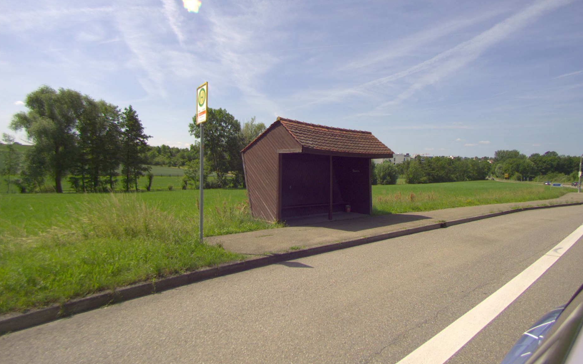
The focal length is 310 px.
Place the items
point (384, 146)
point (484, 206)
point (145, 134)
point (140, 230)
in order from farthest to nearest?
1. point (145, 134)
2. point (484, 206)
3. point (384, 146)
4. point (140, 230)

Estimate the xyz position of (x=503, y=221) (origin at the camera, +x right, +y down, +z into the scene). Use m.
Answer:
(7.92, 1.41, 11.88)

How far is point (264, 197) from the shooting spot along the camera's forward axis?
32.0ft

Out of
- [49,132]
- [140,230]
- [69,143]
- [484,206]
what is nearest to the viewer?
[140,230]

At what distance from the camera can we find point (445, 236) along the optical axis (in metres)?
8.58

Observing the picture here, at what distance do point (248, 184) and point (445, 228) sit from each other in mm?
6408

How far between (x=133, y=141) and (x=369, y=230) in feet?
232

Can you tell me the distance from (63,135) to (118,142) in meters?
11.1

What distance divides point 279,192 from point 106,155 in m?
65.2

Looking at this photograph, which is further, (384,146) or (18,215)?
(18,215)

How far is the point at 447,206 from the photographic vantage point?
53.5ft

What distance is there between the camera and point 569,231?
962 cm

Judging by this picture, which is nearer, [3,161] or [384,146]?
[384,146]

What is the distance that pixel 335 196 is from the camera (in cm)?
1300

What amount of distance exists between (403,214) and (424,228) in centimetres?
254

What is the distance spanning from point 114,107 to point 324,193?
220 ft

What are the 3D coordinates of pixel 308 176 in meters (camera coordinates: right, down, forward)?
(0.69, -0.22, 12.42)

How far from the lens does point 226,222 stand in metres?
8.69

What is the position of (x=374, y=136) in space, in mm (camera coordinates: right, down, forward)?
(3153, -1647, 11901)

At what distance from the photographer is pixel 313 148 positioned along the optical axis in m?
8.70

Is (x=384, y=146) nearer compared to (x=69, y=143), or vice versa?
(x=384, y=146)

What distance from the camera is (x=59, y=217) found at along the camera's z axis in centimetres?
1632

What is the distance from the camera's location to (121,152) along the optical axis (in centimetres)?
6152
